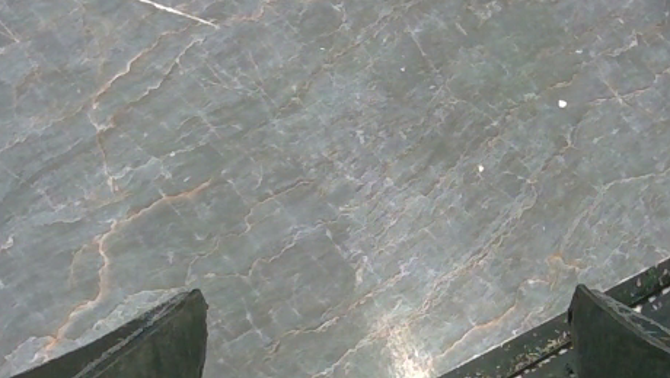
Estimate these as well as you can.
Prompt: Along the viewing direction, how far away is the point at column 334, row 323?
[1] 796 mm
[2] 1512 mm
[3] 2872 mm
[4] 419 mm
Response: 4

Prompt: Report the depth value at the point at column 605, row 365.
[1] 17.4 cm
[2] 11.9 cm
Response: 2

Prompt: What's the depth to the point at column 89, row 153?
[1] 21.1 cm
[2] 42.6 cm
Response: 2

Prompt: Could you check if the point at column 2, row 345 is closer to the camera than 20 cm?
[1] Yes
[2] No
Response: 2

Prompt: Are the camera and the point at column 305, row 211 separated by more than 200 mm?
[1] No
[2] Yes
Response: 2

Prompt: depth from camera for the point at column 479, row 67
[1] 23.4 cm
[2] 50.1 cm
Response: 2

